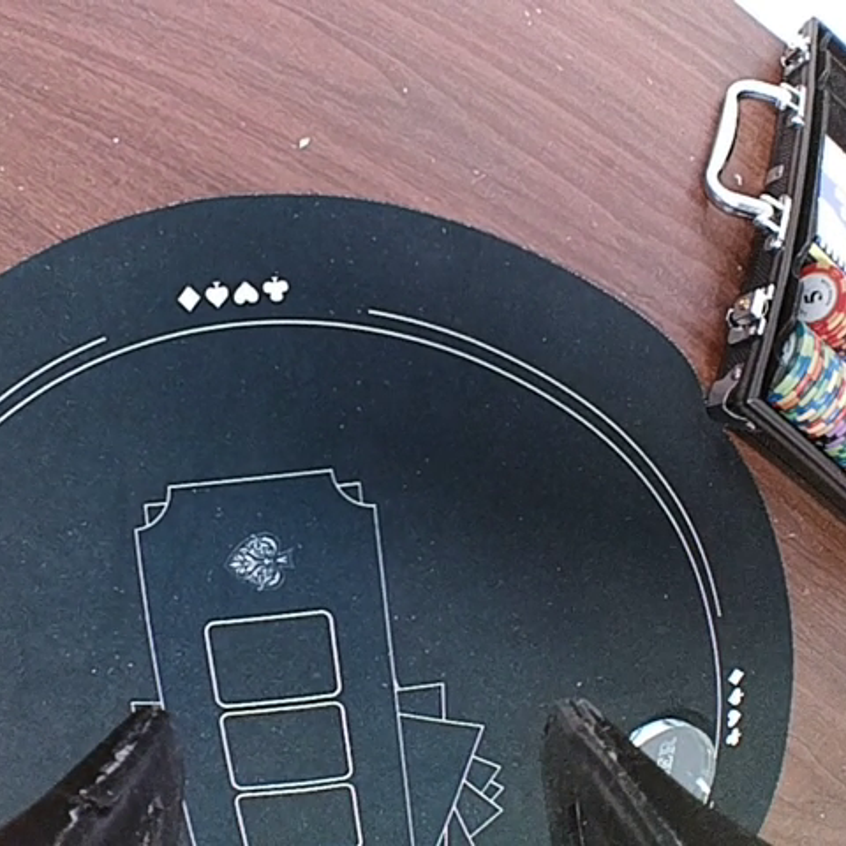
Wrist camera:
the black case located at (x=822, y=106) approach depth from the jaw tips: 0.212 meters
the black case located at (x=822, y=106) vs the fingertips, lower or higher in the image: higher
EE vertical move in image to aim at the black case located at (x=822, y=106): up
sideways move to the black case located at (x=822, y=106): right 0.254 meters
